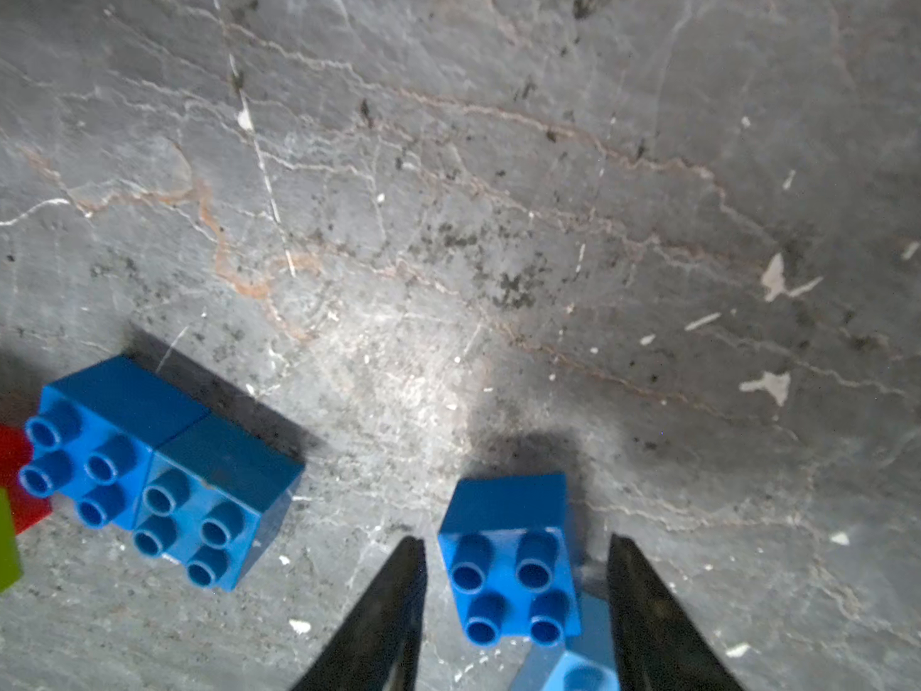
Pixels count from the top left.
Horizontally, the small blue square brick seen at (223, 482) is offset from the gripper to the left.
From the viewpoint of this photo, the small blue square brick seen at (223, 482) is 11.2 centimeters away.
